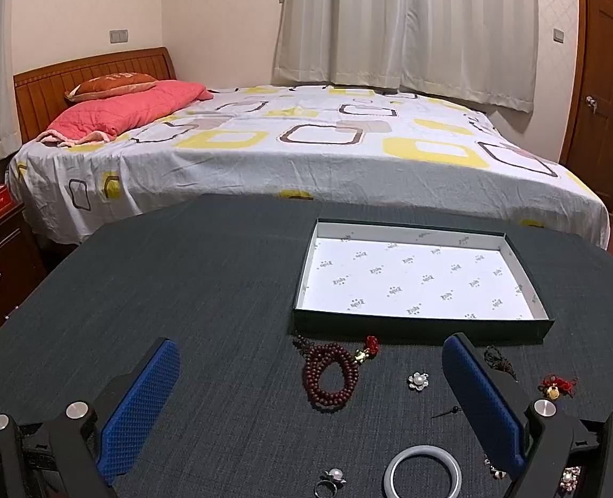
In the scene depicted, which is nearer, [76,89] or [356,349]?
[356,349]

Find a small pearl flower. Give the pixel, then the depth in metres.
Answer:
(417, 380), 0.301 metres

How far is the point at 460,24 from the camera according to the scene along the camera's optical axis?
141.2 centimetres

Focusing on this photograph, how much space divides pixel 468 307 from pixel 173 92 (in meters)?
1.566

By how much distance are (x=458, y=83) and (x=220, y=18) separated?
159.0cm

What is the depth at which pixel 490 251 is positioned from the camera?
0.491m

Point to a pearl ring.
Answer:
[330, 481]

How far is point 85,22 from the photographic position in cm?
115.1

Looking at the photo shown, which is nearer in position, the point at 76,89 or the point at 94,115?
the point at 94,115

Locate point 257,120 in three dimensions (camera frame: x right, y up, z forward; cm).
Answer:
(-16.8, 44.0, 105.1)

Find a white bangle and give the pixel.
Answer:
(422, 480)

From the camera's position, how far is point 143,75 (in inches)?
50.98

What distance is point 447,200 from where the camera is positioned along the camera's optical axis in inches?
26.12

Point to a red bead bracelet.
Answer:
(331, 374)

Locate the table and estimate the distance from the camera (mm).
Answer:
(201, 276), 458 mm

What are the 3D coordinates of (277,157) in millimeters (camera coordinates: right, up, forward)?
(-66, 209, 724)

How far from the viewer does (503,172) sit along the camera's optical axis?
0.630 m

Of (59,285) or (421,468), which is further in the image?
(59,285)

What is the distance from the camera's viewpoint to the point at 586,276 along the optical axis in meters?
0.435

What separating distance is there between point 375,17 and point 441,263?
5.724 feet

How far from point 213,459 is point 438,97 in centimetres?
206.6

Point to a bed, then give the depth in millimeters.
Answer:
[297,148], 747 millimeters

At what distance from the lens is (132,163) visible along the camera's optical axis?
0.796m
